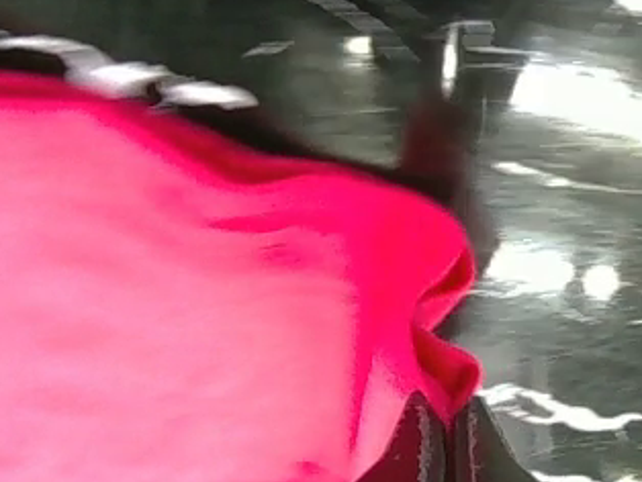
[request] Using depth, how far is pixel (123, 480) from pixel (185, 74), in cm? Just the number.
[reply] 13.8
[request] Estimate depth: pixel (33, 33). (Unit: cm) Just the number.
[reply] 14.0
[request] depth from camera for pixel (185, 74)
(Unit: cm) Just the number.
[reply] 14.1
